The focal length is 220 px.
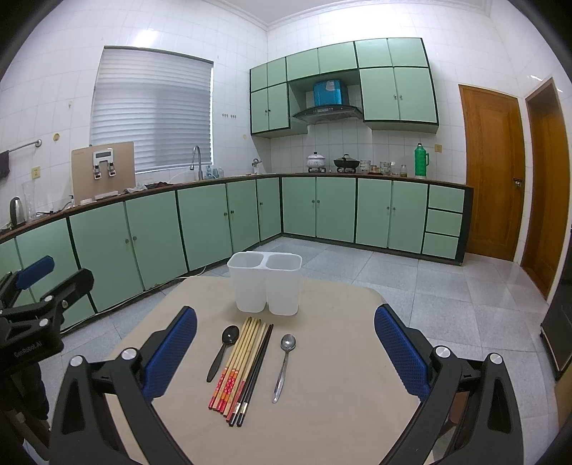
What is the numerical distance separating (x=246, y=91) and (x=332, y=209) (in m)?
2.044

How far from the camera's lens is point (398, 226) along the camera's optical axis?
1.942m

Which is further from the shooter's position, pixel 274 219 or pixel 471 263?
pixel 274 219

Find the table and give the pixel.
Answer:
(322, 411)

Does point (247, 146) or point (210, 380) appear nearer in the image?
point (210, 380)

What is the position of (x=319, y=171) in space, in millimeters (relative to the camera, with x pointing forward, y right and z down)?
(2519, 407, -867)

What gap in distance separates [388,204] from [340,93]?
1419 millimetres

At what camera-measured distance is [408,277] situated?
1.578m

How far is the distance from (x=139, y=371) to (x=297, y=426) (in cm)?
25.7

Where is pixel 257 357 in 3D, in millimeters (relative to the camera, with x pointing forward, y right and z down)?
(345, -49, 198)

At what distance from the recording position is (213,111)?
85.60 inches

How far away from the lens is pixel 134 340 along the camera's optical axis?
356 mm

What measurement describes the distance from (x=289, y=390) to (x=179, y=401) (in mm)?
172

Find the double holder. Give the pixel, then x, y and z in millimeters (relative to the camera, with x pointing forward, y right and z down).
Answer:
(266,286), at (449, -39, 89)

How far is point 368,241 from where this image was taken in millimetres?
2176

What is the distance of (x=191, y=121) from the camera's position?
6.483 feet

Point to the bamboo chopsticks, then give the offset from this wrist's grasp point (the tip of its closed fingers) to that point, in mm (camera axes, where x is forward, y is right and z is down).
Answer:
(240,361), offset (204, -80, 166)

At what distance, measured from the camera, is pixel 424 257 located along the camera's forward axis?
6.108 ft

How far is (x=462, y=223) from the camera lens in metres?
1.538

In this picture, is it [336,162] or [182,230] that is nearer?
[182,230]
